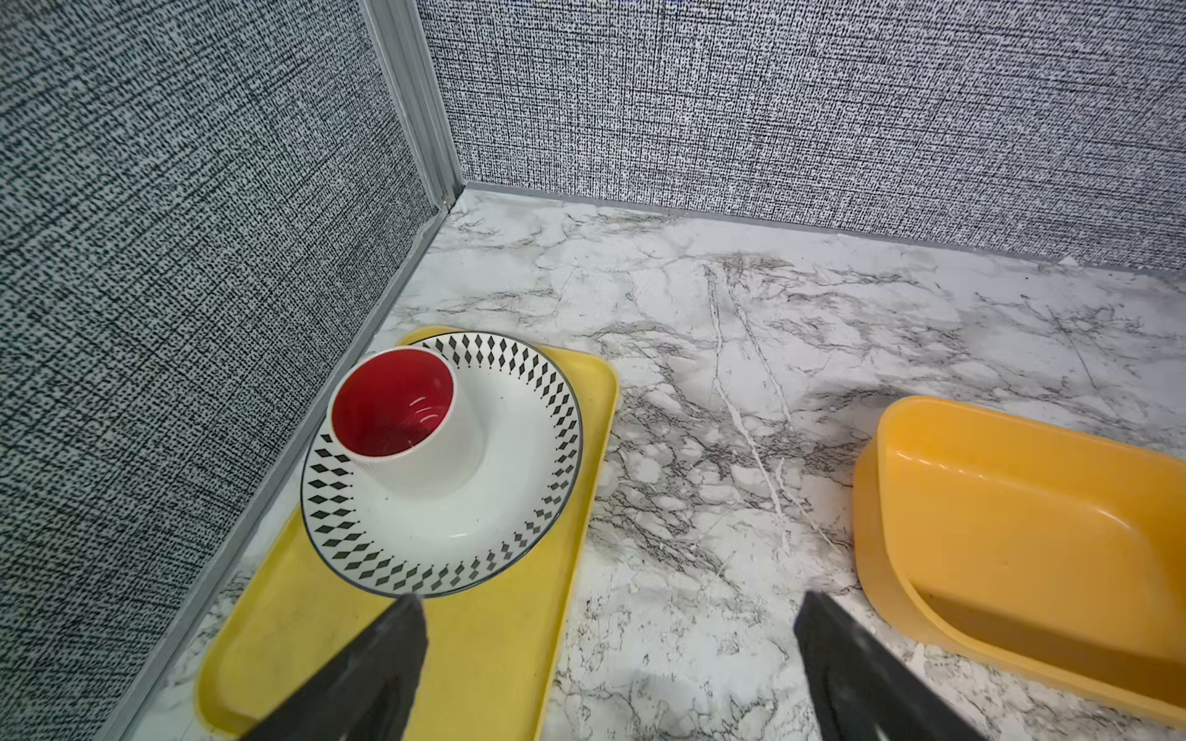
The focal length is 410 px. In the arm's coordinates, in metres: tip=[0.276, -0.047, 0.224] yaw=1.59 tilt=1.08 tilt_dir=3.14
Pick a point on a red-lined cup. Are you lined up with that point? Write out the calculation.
Red-lined cup: at (393, 412)
Where the gripper would land if it went straight down: (592, 662)
Error right in the picture ≈ -0.149 m
Error up in the picture ≈ 0.143 m
Picture right, in the arm's axes = (cos(yaw), sin(yaw)) = (cos(1.59), sin(1.59)) = (-0.019, 1.000)
Picture up, in the arm's axes = (-sin(yaw), cos(yaw)) = (-1.000, -0.019)
Move = error right × picture right + error up × picture up = -0.149 × (-0.019, 1.000) + 0.143 × (-1.000, -0.019) = (-0.140, -0.152) m
New position = tip + move = (0.276, -0.047) + (-0.140, -0.152) = (0.136, -0.199) m
Length of the move = √((-0.140)² + (-0.152)²) = 0.207 m
Lined up (within 0.02 m)? 0.207 ≥ 0.02, so no
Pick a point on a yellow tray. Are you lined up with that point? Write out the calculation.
Yellow tray: at (501, 640)
Where the gripper would land if it went straight down: (592, 662)
Error right in the picture ≈ -0.060 m
Error up in the picture ≈ 0.011 m
Picture right, in the arm's axes = (cos(yaw), sin(yaw)) = (cos(1.59), sin(1.59)) = (-0.019, 1.000)
Picture up, in the arm's axes = (-sin(yaw), cos(yaw)) = (-1.000, -0.019)
Move = error right × picture right + error up × picture up = -0.060 × (-0.019, 1.000) + 0.011 × (-1.000, -0.019) = (-0.010, -0.060) m
New position = tip + move = (0.276, -0.047) + (-0.010, -0.060) = (0.266, -0.107) m
Length of the move = √((-0.010)² + (-0.060)²) = 0.061 m
Lined up (within 0.02 m)? 0.061 ≥ 0.02, so no
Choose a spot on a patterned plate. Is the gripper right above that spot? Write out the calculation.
Patterned plate: at (514, 526)
Where the gripper would land if it went straight down: (592, 662)
Error right in the picture ≈ -0.058 m
Error up in the picture ≈ 0.076 m
Picture right, in the arm's axes = (cos(yaw), sin(yaw)) = (cos(1.59), sin(1.59)) = (-0.019, 1.000)
Picture up, in the arm's axes = (-sin(yaw), cos(yaw)) = (-1.000, -0.019)
Move = error right × picture right + error up × picture up = -0.058 × (-0.019, 1.000) + 0.076 × (-1.000, -0.019) = (-0.075, -0.059) m
New position = tip + move = (0.276, -0.047) + (-0.075, -0.059) = (0.201, -0.106) m
Length of the move = √((-0.075)² + (-0.059)²) = 0.095 m
Lined up (within 0.02 m)? 0.095 ≥ 0.02, so no
